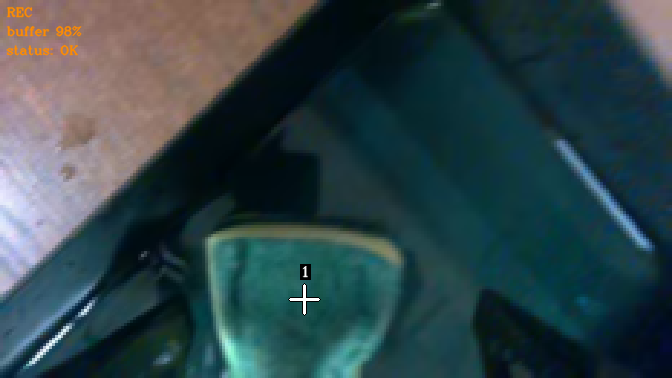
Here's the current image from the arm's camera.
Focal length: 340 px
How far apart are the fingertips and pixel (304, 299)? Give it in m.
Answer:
0.010
